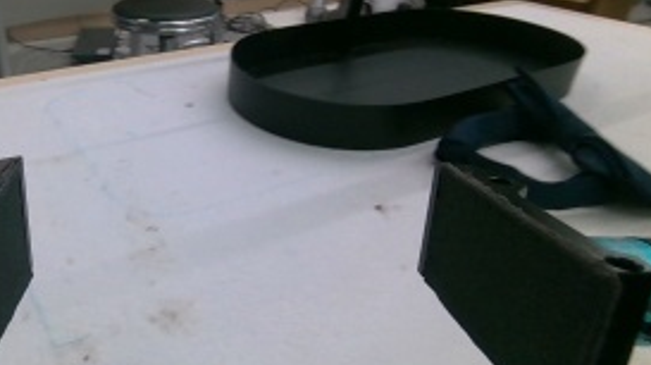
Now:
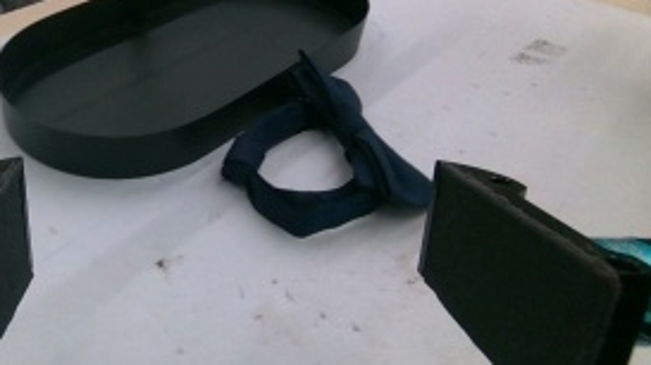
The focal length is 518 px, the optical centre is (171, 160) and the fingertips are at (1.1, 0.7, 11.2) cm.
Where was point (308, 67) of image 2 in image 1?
[526, 82]
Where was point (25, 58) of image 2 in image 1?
[254, 55]
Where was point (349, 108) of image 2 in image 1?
[573, 116]
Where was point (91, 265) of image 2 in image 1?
[315, 199]
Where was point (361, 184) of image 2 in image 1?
[593, 169]
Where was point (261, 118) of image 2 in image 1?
[475, 116]
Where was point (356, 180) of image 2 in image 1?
[586, 167]
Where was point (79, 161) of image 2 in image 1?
[298, 128]
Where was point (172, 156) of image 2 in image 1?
[383, 138]
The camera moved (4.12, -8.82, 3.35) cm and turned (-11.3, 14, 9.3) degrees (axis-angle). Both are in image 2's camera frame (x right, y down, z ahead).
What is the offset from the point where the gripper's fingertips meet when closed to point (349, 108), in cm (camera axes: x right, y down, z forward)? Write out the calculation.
In image 1: (573, 116)
Lens distortion: small
With the camera's turn undone = (573, 116) rotated by (11.3, -14, -9.3) degrees = (394, -26)
Disparity in y = -26 - 108 = -134 px
Pixels from centre = -26 - 160 = -186 px
Depth = (focal length · move down - pixels from centre · move ahead) / disparity = (518 · (-8.82) - (-186) · 3.35) / (-134) = (-4568.76 - (-623.1)) / (-134) = -3945.66 / (-134) = 29.4 cm
Right of the camera = (x - centre x) · depth / focal length = (349 - 171) · 29.4 / 518 = 10.1 cm
Down from the camera = (y - centre y) · depth / focal length = (108 - 160) · 29.4 / 518 = -3.0 cm
Offset = (right, down, depth) - fingertips = (10.1, -3.0, 29.4) - (1.1, 0.7, 11.2) = (9.0, -3.7, 18.2) cm
Would closing now pinch that exact spot? no
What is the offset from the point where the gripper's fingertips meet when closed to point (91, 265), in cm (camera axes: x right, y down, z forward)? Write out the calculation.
In image 1: (315, 199)
Lens distortion: small
With the camera's turn undone = (315, 199) rotated by (11.3, -14, -9.3) degrees = (182, 84)
Disparity in y = 84 - 265 = -181 px
Pixels from centre = 84 - 160 = -76 px
Depth = (focal length · move down - pixels from centre · move ahead) / disparity = (518 · (-8.82) - (-76) · 3.35) / (-181) = (-4568.76 - (-254.6)) / (-181) = -4314.16 / (-181) = 23.8 cm
Right of the camera = (x - centre x) · depth / focal length = (91 - 171) · 23.8 / 518 = -3.7 cm
Down from the camera = (y - centre y) · depth / focal length = (265 - 160) · 23.8 / 518 = 4.8 cm
Offset = (right, down, depth) - fingertips = (-3.7, 4.8, 23.8) - (1.1, 0.7, 11.2) = (-4.8, 4.1, 12.6) cm
Would closing now pinch that exact spot? no
